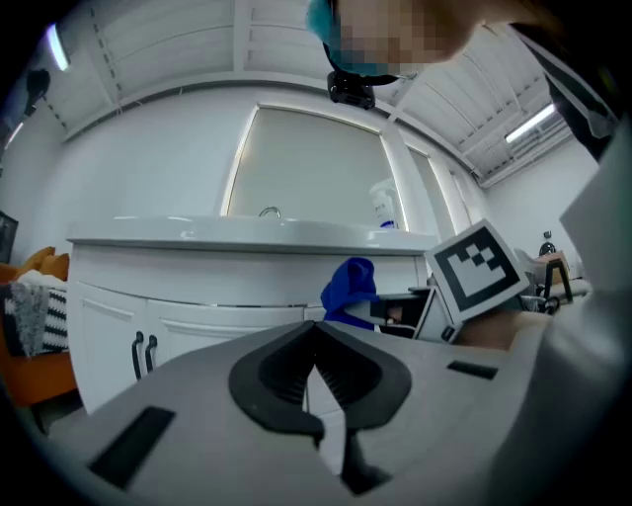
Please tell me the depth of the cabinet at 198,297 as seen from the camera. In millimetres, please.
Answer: 209mm
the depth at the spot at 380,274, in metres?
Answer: 0.300m
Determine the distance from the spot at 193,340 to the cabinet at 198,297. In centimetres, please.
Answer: 7.6cm
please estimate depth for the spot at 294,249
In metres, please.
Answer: 0.250m
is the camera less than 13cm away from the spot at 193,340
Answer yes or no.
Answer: no
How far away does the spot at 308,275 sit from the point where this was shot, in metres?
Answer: 0.263m
